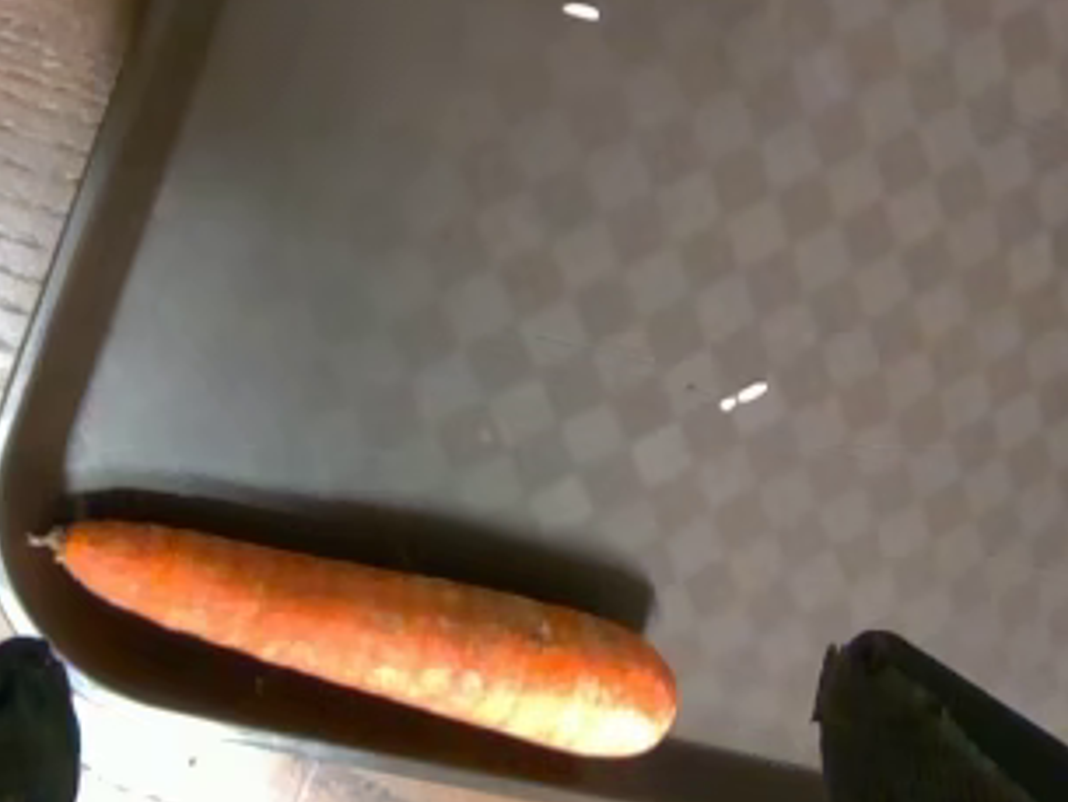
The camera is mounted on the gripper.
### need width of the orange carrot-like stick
~2.3 centimetres

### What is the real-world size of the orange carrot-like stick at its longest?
~13.0 centimetres

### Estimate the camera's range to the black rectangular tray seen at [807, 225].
~24.7 centimetres

